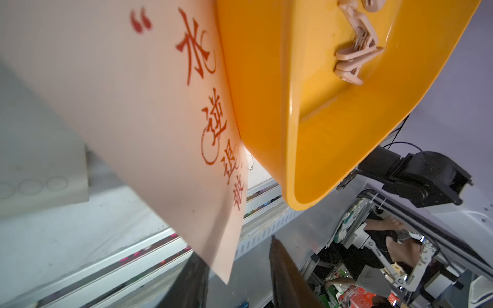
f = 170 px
> is the yellow tray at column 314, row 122 left of the jaws
Yes or no?
No.
> Moving forward 200 millimetres along where it's aimed, does the hand stay short of the yellow tray? Yes or no?
No.
